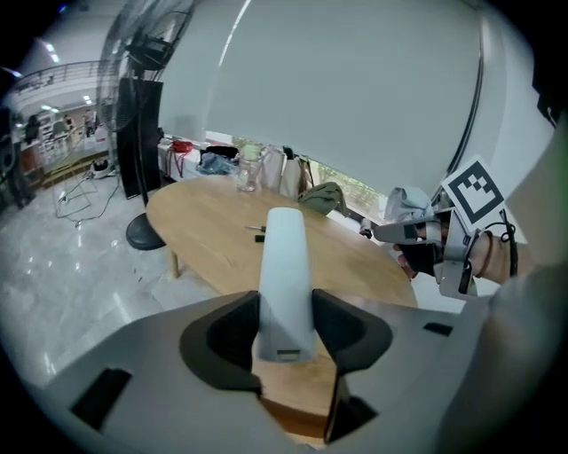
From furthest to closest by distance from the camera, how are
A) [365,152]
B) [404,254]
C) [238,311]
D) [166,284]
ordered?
[365,152] > [166,284] > [404,254] > [238,311]

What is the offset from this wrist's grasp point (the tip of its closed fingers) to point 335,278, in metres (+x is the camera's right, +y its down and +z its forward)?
(0.119, 0.078, 0.197)

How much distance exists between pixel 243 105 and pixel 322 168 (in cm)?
75.5

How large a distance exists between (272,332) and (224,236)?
0.281 metres

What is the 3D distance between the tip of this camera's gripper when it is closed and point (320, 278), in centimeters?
21.5

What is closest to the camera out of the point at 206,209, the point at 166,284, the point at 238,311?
the point at 238,311

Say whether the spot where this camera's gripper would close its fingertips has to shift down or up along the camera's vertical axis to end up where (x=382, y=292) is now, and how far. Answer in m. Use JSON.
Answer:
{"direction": "down", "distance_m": 0.134}

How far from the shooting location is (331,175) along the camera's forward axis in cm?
100.8

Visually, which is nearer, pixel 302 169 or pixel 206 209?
pixel 206 209

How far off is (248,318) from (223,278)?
0.620 ft

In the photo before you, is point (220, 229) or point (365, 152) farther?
point (365, 152)

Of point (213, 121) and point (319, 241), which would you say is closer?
point (319, 241)

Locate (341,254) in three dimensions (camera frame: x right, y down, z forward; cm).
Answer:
(17.8, 9.0, 39.2)

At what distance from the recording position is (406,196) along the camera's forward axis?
0.444m

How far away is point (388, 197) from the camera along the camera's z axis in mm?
673

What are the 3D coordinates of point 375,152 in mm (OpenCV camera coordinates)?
(507, -404, 599)

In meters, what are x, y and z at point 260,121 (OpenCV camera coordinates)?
(-0.154, -0.696, 0.745)

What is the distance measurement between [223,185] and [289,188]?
30.2cm

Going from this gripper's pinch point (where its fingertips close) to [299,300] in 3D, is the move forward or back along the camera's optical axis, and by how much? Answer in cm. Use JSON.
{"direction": "back", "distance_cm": 2.1}

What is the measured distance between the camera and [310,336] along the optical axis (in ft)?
0.259

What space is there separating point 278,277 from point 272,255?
0.060ft

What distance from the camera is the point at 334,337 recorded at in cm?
6.5

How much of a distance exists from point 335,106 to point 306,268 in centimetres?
86.9

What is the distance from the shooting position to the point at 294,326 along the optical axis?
0.078 metres

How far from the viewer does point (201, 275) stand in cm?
22.0

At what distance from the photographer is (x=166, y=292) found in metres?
0.491

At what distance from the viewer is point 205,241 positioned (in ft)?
0.929
